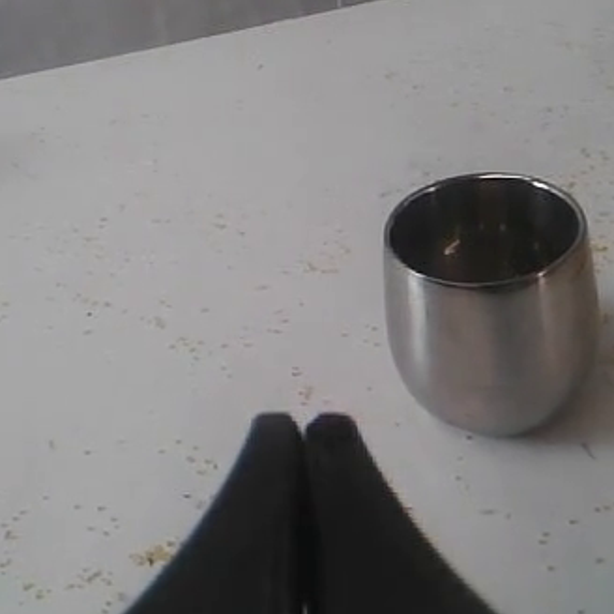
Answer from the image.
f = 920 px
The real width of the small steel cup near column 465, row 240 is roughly 0.07 m.
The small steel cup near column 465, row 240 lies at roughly 0.34 m from the camera.
